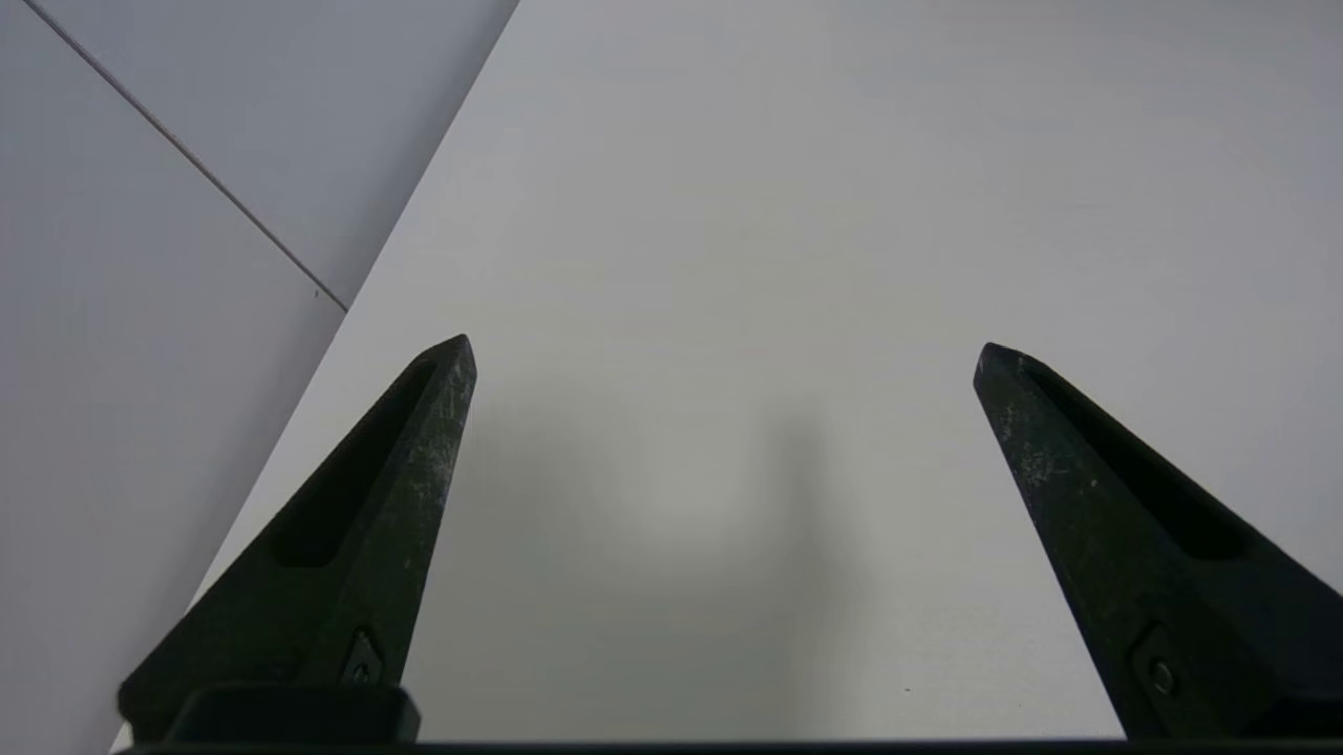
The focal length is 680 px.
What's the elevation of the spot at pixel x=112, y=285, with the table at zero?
approx. 7.3 centimetres

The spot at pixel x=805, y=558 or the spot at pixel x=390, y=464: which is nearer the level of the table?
the spot at pixel x=805, y=558

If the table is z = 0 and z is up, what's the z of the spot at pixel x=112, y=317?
approx. 6.7 centimetres

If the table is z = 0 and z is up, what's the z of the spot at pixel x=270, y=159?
approx. 5.6 centimetres

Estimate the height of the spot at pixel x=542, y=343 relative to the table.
approx. 0.0 centimetres

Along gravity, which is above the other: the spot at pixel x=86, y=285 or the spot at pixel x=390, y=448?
the spot at pixel x=390, y=448

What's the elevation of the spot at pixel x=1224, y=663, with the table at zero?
approx. 11.6 centimetres

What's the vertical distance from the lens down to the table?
approx. 19.7 centimetres

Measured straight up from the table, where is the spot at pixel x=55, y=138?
approx. 10.8 centimetres

